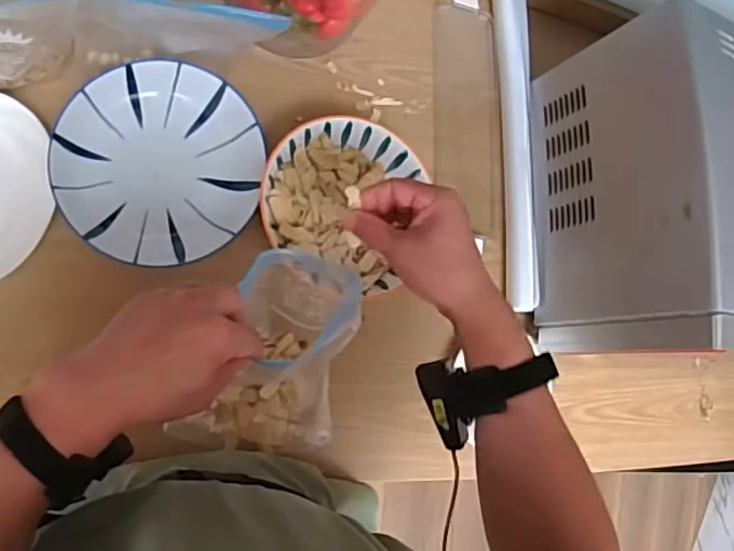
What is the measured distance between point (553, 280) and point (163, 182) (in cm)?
41.1

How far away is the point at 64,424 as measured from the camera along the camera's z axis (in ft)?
1.139

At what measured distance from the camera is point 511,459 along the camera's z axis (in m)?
0.455

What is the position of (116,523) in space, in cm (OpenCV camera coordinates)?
(-15.4, 15.4, 37.4)

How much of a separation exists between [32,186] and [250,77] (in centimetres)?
24.9

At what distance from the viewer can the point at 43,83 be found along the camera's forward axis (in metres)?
0.566

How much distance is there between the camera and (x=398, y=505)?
1587 mm

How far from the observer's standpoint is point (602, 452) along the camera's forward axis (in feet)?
2.514

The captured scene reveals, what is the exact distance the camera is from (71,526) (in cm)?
39.1

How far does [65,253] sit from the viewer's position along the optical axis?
538 mm

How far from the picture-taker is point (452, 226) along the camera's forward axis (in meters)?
0.494

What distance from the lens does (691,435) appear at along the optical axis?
831 mm

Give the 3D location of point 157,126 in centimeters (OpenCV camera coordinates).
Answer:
(-19.6, -14.6, 60.4)

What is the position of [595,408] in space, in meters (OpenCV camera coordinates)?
(0.280, 0.152, 0.760)
